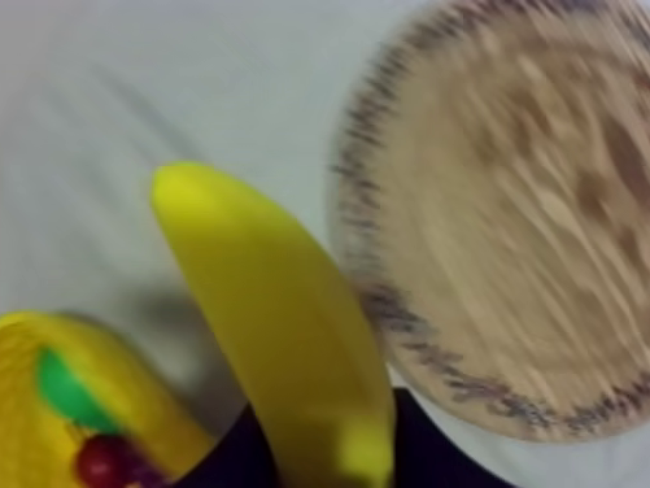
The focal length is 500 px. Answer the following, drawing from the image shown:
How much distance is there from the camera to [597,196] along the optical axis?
0.32 metres

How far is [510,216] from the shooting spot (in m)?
0.33

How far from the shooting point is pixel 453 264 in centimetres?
33.5

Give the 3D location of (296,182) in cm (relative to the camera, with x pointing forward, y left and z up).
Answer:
(35.7, 2.0, 4.4)

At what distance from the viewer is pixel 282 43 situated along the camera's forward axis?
0.35m

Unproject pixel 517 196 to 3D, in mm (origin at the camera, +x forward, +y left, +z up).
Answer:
(328, -132, 33)

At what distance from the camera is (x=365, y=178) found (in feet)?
1.14

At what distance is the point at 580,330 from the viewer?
32.1 centimetres

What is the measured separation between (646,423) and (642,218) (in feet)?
0.52

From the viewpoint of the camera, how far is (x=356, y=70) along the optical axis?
346mm

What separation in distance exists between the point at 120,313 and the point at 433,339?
252 mm

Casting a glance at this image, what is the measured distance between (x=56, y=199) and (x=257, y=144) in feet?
0.64

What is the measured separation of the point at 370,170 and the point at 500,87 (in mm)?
111

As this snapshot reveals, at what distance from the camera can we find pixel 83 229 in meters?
0.40

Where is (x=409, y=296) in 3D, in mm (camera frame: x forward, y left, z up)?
(341, -58, -36)

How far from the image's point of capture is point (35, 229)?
1.330 ft

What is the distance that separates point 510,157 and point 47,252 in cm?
39.3
